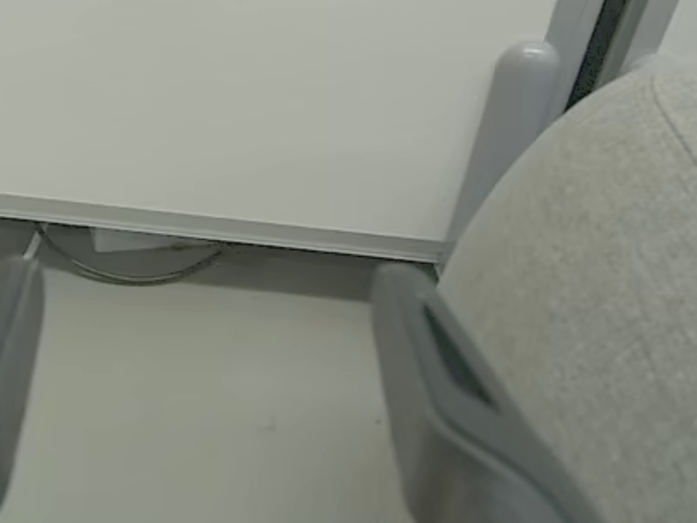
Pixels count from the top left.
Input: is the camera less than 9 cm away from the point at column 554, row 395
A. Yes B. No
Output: B
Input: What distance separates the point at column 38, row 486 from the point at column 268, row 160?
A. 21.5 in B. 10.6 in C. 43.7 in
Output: B
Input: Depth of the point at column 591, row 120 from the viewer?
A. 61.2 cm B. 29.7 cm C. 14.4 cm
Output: B
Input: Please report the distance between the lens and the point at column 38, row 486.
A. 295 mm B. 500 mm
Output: B
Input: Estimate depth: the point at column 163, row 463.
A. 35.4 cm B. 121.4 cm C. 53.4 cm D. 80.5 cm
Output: C
